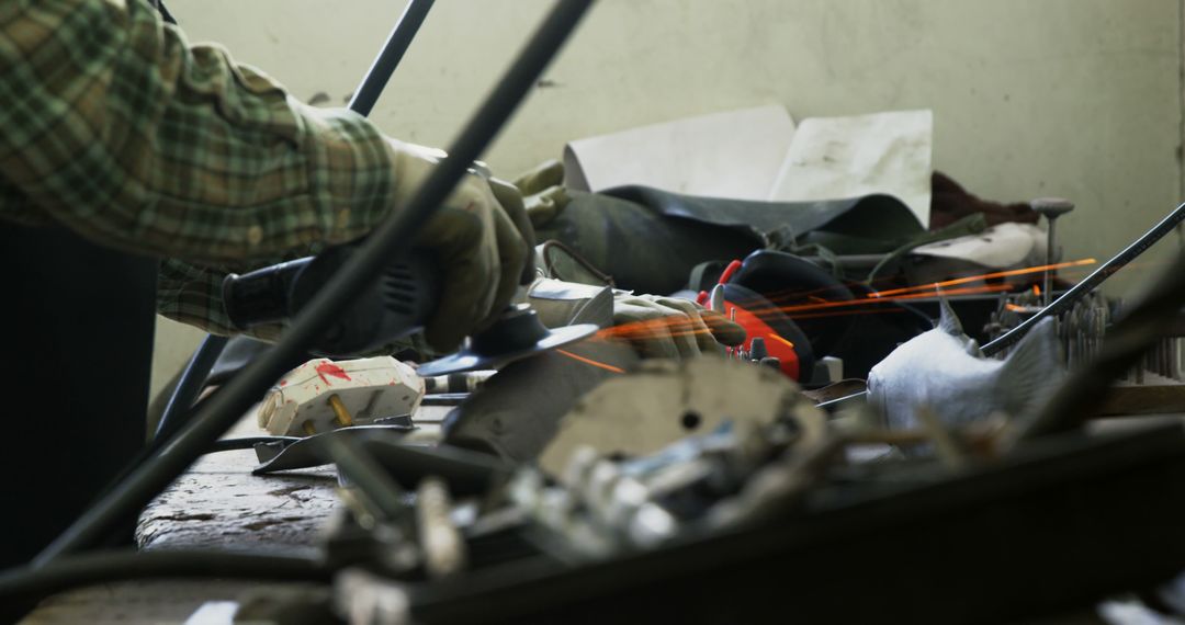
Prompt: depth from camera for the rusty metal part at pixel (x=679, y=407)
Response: I'd estimate 37.6 in.

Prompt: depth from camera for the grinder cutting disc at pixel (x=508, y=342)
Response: I'd estimate 50.2 in.

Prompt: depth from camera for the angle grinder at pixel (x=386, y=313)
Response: I'd estimate 46.6 in.

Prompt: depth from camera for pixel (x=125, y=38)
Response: I'd estimate 42.8 in.

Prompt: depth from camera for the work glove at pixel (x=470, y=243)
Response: I'd estimate 47.3 in.

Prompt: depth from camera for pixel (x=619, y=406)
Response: I'd estimate 37.8 in.

